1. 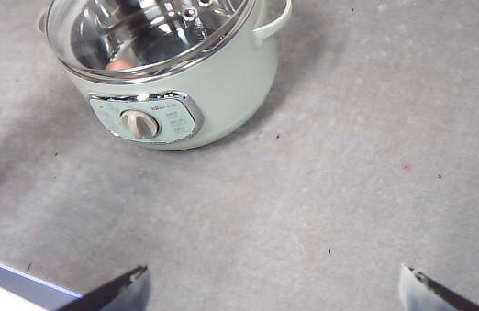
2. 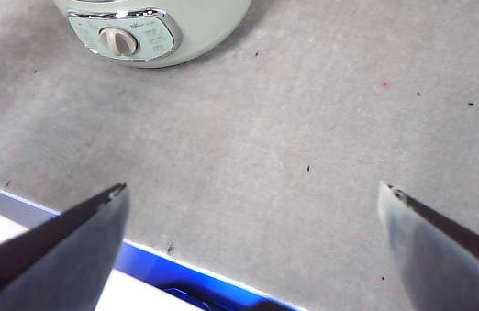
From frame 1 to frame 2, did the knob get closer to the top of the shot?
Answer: Yes.
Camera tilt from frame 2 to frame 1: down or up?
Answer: Up.
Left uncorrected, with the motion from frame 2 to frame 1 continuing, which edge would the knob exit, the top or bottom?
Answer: Bottom.
